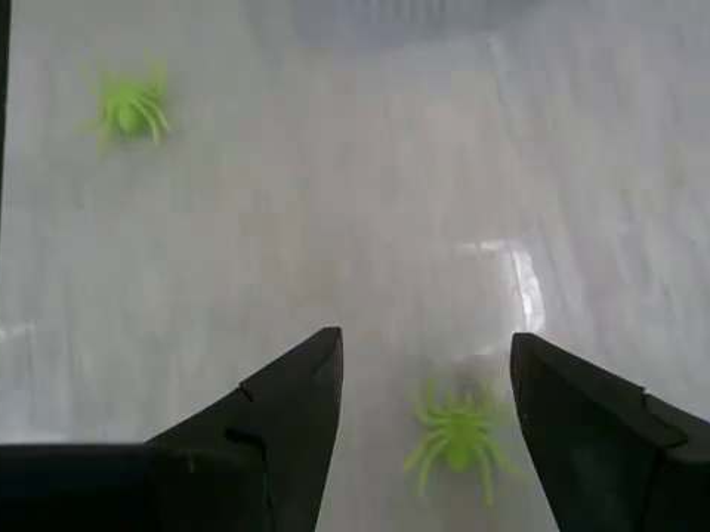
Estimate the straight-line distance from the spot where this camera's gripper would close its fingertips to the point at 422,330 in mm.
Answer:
35

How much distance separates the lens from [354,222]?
154 millimetres

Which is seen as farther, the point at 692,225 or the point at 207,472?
the point at 692,225

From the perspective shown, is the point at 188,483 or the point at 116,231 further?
the point at 116,231

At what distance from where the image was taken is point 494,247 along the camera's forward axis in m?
0.149

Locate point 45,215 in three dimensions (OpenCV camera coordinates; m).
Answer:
(-0.099, -0.016, 0.161)

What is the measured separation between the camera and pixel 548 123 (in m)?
0.157

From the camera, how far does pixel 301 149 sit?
161 millimetres

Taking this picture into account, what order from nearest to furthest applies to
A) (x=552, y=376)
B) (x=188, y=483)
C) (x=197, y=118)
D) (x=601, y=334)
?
(x=188, y=483)
(x=552, y=376)
(x=601, y=334)
(x=197, y=118)

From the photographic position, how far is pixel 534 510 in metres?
0.130

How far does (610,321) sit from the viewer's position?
14.0cm

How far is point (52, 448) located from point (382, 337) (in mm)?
111

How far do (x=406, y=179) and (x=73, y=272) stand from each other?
0.357 ft

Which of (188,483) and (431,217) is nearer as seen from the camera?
(188,483)

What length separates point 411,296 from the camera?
0.146m

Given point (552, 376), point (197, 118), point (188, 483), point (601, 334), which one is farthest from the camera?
point (197, 118)

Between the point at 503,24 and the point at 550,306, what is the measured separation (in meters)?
0.102

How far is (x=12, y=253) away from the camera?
0.158 metres

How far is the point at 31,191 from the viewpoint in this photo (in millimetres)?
164

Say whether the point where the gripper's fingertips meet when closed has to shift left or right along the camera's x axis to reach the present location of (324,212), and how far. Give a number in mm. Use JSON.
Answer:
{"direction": "left", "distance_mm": 28}

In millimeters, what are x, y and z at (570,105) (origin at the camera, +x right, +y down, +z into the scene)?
(74, -55, 158)

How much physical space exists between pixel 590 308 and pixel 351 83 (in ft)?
0.354

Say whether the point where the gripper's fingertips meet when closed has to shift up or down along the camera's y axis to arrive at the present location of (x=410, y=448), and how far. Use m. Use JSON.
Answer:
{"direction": "down", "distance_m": 0.034}

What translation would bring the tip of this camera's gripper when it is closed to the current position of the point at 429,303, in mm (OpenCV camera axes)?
(5, -7, 37)

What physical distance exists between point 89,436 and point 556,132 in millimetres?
173

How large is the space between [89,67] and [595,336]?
196 millimetres

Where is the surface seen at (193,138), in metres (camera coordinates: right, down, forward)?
(-0.055, -0.044, 0.167)
